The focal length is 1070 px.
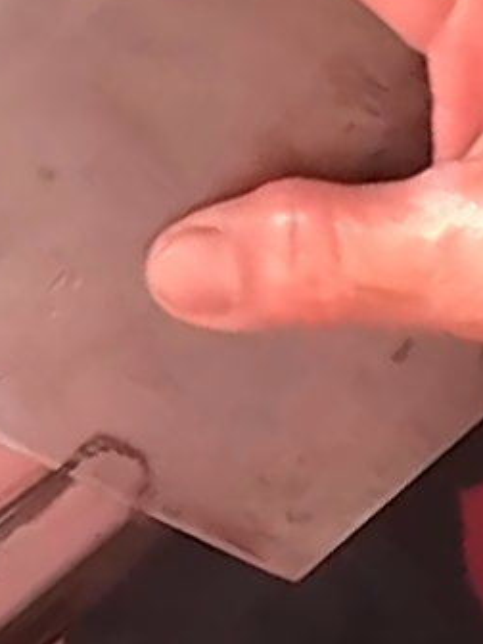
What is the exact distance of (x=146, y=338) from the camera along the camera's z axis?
188 millimetres

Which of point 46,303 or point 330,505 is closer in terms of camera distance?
point 46,303

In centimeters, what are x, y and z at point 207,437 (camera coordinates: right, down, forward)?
(-0.6, 2.2, 20.0)

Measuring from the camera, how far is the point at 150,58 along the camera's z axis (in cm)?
16.1

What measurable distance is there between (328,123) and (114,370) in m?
0.06

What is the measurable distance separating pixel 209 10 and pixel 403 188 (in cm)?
4.0

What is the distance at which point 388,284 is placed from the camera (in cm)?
16.2

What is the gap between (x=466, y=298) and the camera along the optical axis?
15.8 centimetres

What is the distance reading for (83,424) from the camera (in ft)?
0.63

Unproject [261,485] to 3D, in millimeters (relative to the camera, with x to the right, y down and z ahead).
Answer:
(4, 32, 208)

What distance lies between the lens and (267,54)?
16.5cm

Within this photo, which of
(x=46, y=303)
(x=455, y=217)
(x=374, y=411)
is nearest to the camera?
(x=455, y=217)

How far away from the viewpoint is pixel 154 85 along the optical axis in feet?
0.54

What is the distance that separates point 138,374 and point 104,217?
1.24 inches

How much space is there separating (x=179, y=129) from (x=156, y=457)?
0.06 m

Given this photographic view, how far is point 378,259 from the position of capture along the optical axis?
16.1cm

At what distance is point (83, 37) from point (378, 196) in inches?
2.00

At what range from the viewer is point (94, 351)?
0.612 ft

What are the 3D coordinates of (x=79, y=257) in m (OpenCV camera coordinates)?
(-0.027, -0.011, 0.177)

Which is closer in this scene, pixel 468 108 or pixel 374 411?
pixel 468 108

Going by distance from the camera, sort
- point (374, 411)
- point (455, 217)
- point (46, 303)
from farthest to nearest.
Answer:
point (374, 411)
point (46, 303)
point (455, 217)
